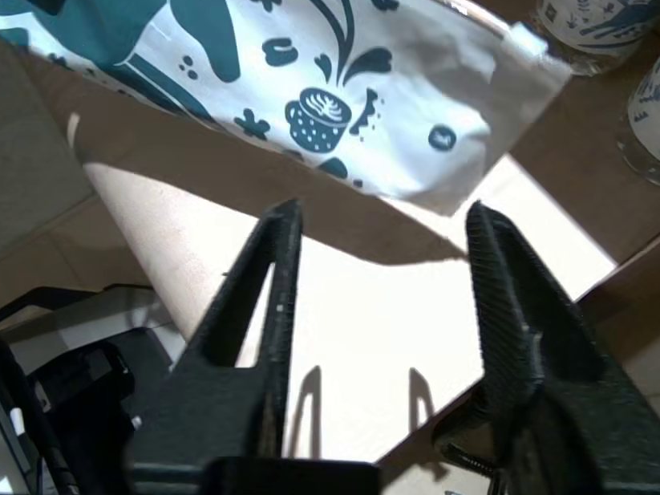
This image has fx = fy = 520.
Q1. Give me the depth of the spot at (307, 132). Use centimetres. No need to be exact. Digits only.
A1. 19

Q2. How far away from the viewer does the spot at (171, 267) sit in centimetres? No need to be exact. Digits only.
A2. 28

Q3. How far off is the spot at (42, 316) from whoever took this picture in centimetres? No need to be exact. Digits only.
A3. 80

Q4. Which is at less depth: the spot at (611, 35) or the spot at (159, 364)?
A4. spot at (611, 35)

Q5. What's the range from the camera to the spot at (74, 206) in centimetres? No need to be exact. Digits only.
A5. 116

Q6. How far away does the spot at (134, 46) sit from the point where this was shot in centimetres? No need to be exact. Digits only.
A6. 20

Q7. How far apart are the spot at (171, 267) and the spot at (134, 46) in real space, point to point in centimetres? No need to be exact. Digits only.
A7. 12

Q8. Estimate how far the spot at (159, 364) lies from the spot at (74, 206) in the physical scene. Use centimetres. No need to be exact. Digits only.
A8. 57

